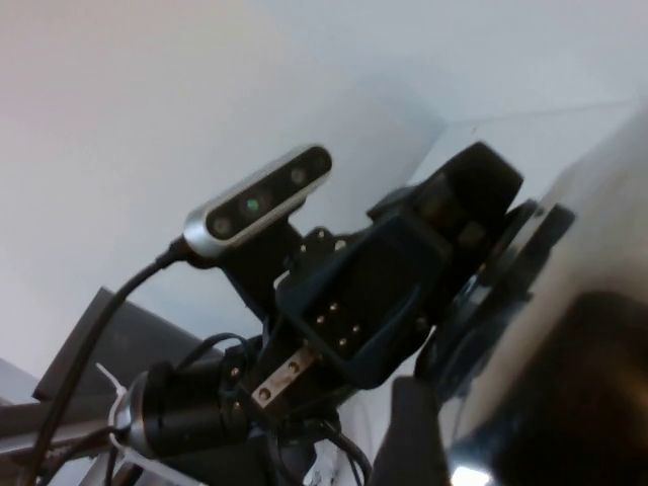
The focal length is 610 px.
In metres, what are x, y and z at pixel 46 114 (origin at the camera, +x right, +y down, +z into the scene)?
(-0.493, -0.252, 1.105)

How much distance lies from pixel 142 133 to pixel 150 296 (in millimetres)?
328

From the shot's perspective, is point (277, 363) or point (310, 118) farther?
point (310, 118)

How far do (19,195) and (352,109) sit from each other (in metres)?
0.66

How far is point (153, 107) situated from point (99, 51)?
129 millimetres

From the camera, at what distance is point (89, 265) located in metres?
1.21

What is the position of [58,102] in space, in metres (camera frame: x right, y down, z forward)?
(-0.470, -0.274, 1.104)

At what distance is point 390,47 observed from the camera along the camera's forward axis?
1.05m

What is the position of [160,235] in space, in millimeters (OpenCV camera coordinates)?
(-323, -42, 1230)

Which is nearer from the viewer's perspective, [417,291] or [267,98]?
[417,291]

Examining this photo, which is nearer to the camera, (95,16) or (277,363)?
(277,363)

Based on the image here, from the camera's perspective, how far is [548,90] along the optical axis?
2.880ft

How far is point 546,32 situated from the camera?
75.8 centimetres

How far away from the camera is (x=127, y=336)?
44.56 inches

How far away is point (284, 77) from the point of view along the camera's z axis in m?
1.20

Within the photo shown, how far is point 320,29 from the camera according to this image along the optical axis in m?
1.15

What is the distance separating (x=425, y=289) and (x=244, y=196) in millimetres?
104

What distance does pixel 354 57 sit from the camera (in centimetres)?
117.1

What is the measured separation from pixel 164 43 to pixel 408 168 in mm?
553

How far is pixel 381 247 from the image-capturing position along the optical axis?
208 millimetres

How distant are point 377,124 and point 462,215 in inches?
43.43
